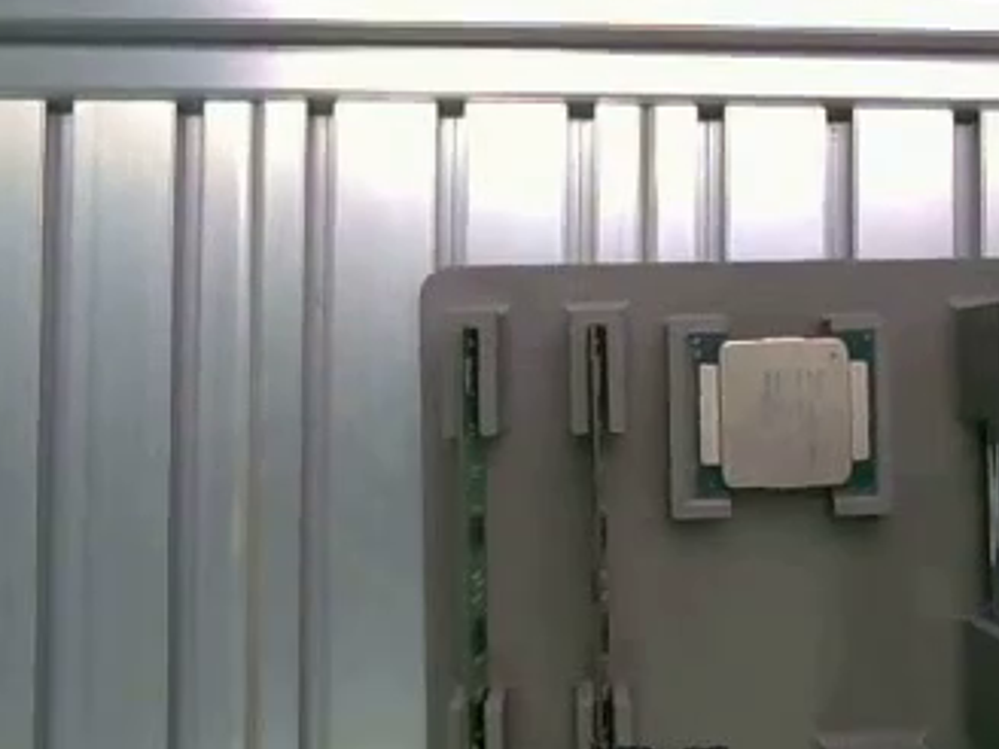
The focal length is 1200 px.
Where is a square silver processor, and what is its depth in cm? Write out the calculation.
Position in the image: (787, 391)
Opposite edges: (705, 414), (866, 414)
Size in the image = 866 − 705 = 161 px
Real size ≈ 4.7 cm
Depth = focal length × real size / size in the image = 1200 × 4.7 / 161 = 35.0 cm
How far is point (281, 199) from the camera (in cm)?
36.4
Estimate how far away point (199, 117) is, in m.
0.368
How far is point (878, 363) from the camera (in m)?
0.347
